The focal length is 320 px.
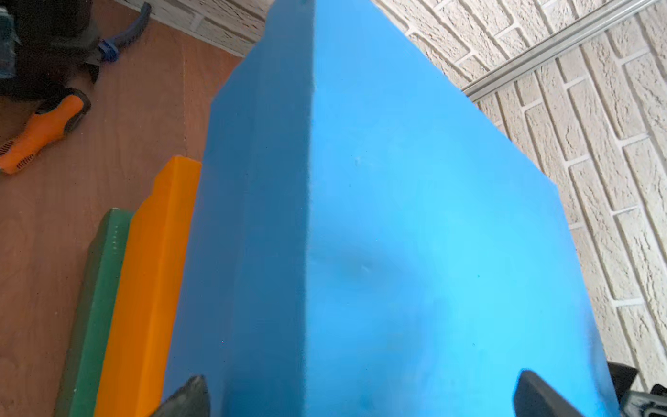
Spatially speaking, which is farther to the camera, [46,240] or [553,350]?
[46,240]

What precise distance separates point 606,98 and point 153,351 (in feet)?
2.703

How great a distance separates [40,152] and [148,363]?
29.9cm

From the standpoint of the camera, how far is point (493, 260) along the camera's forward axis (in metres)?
0.177

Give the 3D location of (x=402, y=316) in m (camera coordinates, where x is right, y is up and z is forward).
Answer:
(0.027, -0.039, 0.122)

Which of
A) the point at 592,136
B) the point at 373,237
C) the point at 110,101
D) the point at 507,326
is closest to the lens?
the point at 373,237

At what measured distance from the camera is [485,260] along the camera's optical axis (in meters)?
0.170

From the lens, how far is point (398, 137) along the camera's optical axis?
145 millimetres

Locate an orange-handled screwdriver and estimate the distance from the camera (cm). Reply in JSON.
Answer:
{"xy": [40, 133], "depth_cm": 34.0}

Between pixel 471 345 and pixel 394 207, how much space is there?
0.072 m

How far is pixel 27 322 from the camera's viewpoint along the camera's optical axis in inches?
12.59

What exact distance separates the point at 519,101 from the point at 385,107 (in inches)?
29.14

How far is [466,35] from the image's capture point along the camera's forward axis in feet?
2.051

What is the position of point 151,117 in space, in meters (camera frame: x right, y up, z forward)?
(-0.231, 0.110, 0.438)

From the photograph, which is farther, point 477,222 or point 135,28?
point 135,28

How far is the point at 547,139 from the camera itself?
67.3 centimetres

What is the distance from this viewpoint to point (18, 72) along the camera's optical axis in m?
0.304

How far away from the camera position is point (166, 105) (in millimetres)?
455
